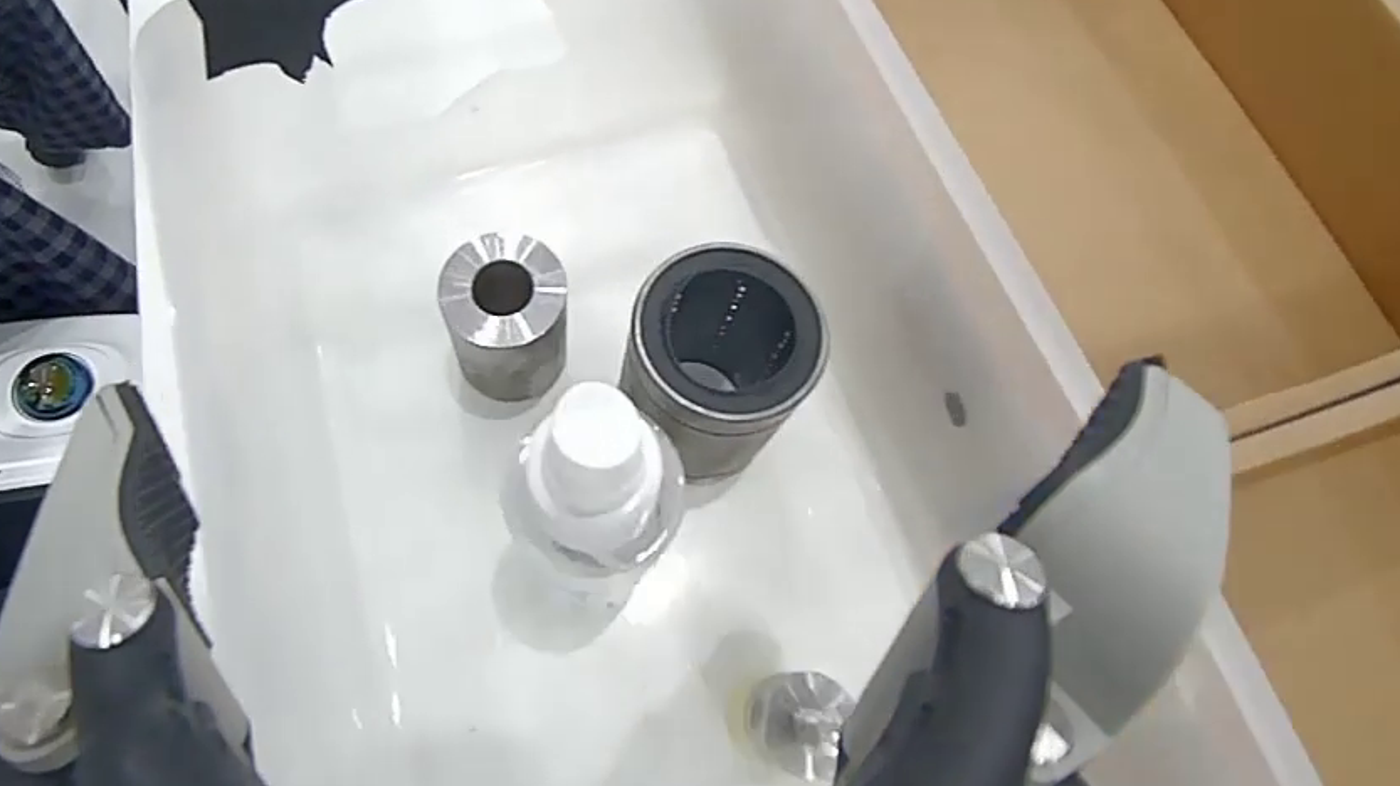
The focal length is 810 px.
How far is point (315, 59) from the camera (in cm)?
24.2
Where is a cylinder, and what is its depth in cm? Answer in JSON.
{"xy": [728, 345], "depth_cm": 25.2}
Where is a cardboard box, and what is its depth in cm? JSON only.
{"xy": [1281, 110], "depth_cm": 30.5}
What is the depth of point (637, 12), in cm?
26.6
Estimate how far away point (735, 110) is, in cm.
30.8
